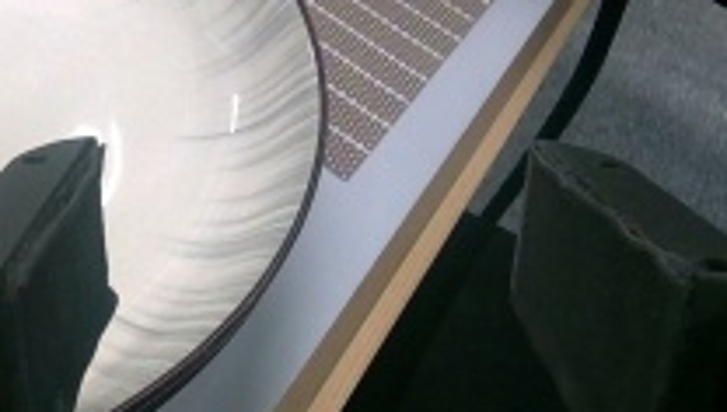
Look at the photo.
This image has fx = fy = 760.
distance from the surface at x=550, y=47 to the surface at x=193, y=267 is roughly 18.8 centimetres
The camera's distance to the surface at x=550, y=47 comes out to 28.6 centimetres.
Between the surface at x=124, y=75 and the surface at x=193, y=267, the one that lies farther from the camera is the surface at x=124, y=75.
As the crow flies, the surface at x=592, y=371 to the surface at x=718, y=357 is 1.6 centimetres.
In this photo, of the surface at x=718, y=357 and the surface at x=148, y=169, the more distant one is the surface at x=148, y=169.
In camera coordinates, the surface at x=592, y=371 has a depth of 9.3 centimetres.
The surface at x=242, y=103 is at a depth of 16.6 centimetres.
